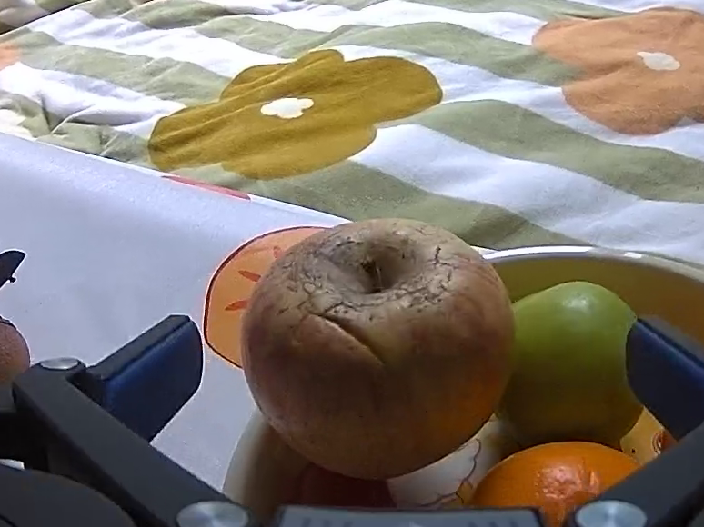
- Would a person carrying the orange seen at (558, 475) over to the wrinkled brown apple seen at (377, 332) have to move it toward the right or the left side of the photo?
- left
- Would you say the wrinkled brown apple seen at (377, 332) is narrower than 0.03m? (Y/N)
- N
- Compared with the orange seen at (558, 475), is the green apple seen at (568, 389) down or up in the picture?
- up
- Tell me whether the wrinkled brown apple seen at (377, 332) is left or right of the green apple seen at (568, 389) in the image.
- left
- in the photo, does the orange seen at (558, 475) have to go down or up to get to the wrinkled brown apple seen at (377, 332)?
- up
